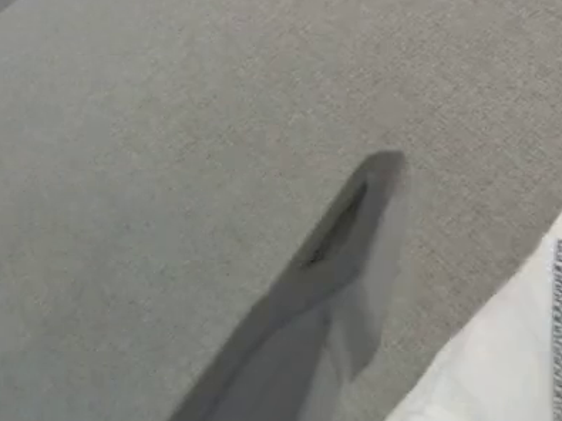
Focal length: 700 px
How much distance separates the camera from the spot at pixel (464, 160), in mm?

263 millimeters.

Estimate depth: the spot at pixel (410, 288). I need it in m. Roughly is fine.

Depth: 0.25 meters.

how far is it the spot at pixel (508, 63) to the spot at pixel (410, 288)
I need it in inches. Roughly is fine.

4 inches

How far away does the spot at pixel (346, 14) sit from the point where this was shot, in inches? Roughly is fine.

13 inches or so.

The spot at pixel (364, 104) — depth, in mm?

Looks like 305 millimeters.

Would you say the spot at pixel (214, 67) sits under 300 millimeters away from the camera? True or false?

false

